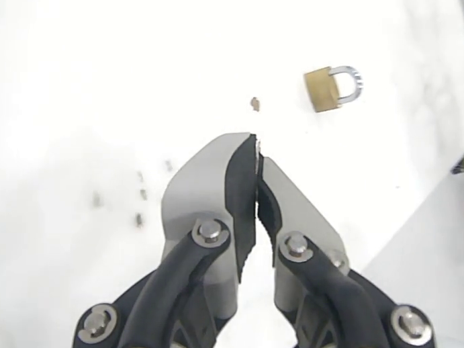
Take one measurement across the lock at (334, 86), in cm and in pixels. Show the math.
Real size ≈ 4.2 cm
Endpoints: (329, 67), (340, 105)
Size in the image = √((340 - 329)² + (105 - 67)²) = 40 px
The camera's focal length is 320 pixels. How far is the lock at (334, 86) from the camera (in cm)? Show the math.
Depth = focal length × real size / size in the image = 320 × 4.2 / 40 = 33.6 cm
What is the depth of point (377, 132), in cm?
43.2
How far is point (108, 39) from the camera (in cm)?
22.7
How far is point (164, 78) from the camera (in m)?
0.25
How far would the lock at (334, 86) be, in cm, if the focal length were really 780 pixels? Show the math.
Depth = focal length × real size / size in the image = 780 × 4.2 / 40 = 81.9 cm
